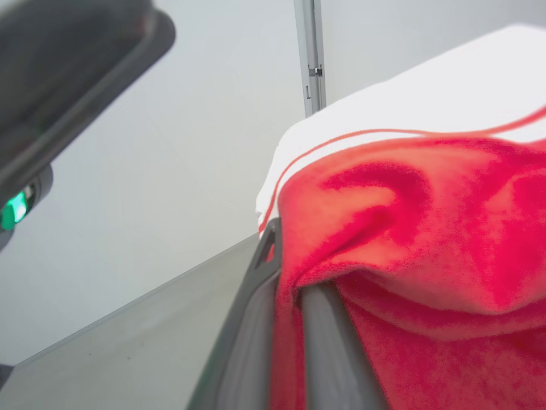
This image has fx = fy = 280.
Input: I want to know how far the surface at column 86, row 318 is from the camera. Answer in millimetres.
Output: 574 mm
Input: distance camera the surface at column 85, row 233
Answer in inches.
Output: 20.6 in
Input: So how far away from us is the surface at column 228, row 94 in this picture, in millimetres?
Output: 564 mm
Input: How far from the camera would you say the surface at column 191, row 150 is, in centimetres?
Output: 56.7 cm
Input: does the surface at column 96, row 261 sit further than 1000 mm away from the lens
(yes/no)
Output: no
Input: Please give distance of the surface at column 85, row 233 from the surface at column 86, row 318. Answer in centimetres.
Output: 19.1 cm
